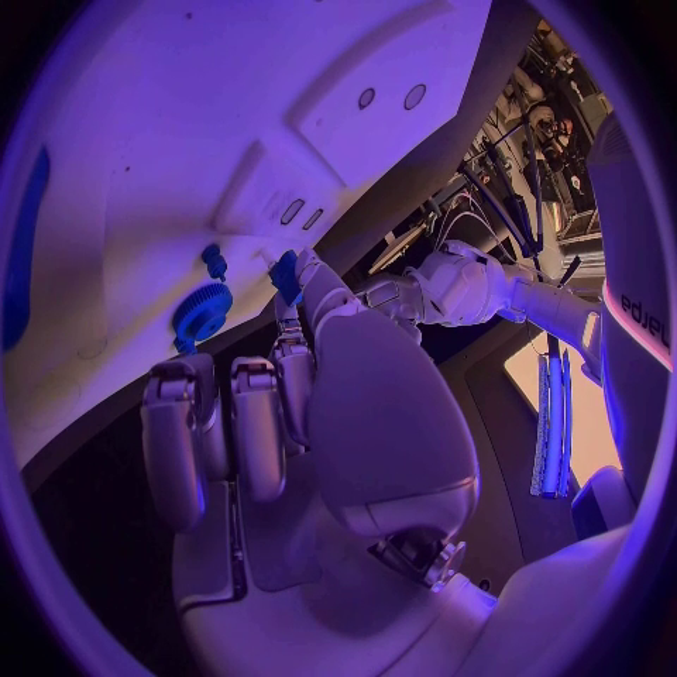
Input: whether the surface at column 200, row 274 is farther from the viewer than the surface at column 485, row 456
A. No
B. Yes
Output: A
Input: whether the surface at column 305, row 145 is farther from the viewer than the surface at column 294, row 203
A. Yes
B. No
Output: B
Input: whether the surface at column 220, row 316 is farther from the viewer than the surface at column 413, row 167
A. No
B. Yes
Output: A
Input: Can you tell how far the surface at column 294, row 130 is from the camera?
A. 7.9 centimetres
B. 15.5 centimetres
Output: A
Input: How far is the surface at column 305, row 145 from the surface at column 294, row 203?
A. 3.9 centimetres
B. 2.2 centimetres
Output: A
